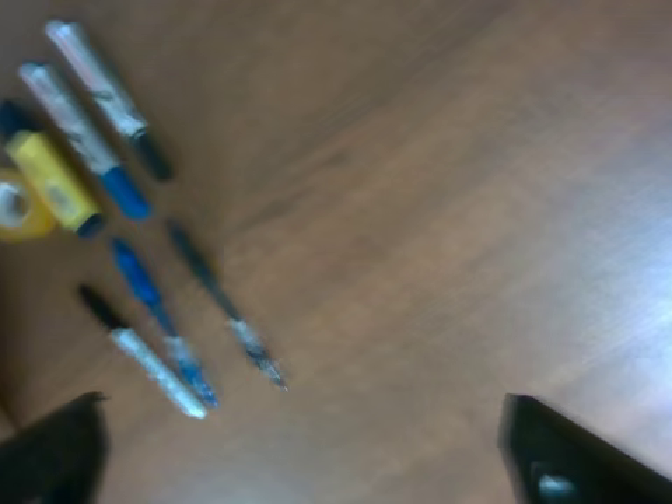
### Which horizontal direction does the yellow tape roll near 16,219 take toward the blue pen near 137,277 in this image, right or left?
Right

### Does forward motion of 60 cm put the gripper's fingertips on the near side of the point level with the yellow tape roll near 16,219?
No

### Advancing 36 cm: do the gripper fingertips stop short of the blue pen near 137,277?
No

